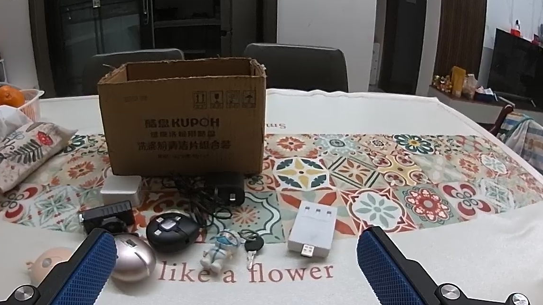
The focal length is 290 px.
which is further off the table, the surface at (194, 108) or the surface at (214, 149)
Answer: the surface at (194, 108)
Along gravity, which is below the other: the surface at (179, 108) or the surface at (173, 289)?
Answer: the surface at (173, 289)
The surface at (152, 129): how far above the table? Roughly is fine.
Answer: 3 in
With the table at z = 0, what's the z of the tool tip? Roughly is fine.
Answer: 6 in
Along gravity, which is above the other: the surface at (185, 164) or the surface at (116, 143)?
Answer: the surface at (116, 143)
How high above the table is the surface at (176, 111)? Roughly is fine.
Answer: 4 in
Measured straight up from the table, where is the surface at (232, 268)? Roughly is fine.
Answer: 0 in
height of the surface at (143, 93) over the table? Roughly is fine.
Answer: 5 in
